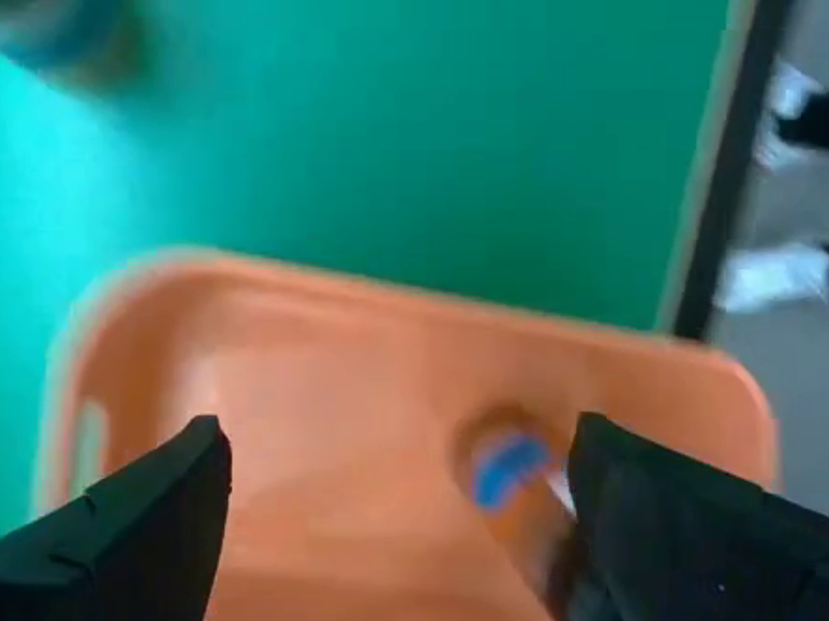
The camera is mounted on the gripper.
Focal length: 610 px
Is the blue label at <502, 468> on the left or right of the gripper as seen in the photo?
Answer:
Right.
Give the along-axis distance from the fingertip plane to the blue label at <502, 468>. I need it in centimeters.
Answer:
10.6 cm.
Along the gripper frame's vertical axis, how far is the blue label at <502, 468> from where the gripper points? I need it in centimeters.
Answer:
Down 7.0 cm.
